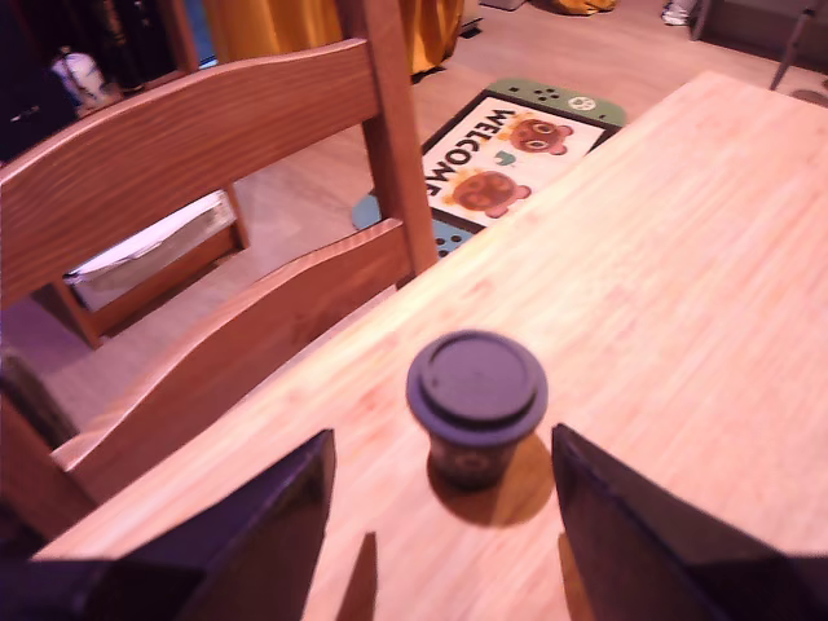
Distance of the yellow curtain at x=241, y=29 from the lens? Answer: ~149.6 cm.
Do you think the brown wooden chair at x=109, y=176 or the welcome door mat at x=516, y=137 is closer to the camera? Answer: The brown wooden chair.
